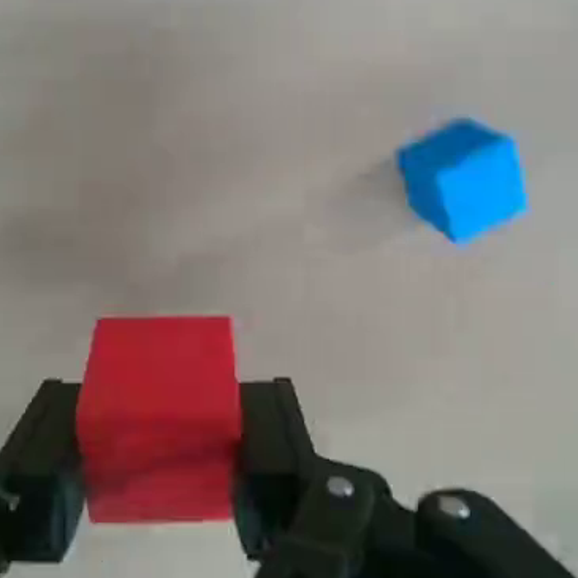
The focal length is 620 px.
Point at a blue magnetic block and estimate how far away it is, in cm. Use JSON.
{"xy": [464, 179], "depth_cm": 24.5}
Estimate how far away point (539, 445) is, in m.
0.37
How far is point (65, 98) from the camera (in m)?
0.24
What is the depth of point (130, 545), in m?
0.34
